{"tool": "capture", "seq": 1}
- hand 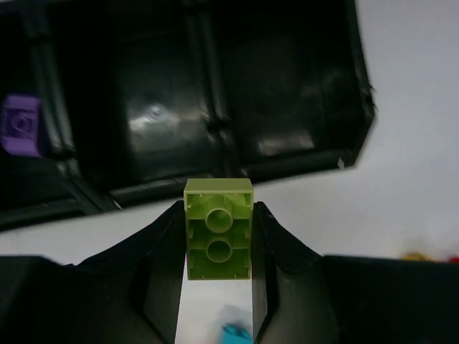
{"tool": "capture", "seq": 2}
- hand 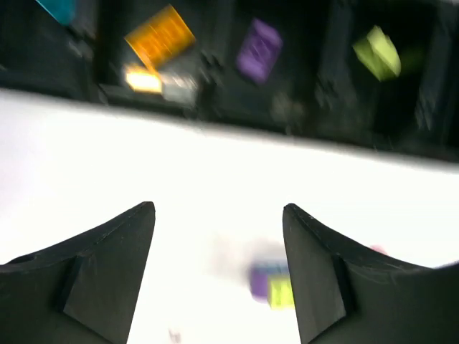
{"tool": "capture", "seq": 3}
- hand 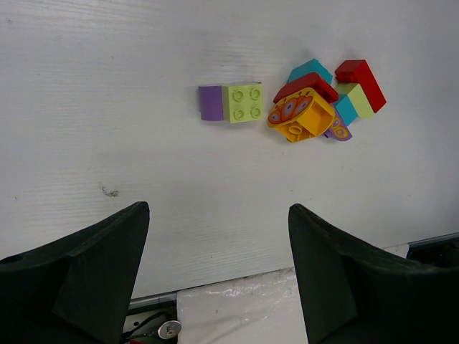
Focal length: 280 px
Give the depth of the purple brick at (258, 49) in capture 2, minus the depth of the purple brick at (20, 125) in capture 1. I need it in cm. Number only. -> 6.3
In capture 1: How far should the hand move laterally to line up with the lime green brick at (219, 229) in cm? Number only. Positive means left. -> -0.2
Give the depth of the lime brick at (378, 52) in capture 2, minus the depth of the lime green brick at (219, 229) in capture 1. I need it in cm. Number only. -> 21.0
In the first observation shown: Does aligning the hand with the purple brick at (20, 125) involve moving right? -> No
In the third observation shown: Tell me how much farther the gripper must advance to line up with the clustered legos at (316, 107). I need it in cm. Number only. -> 13.4
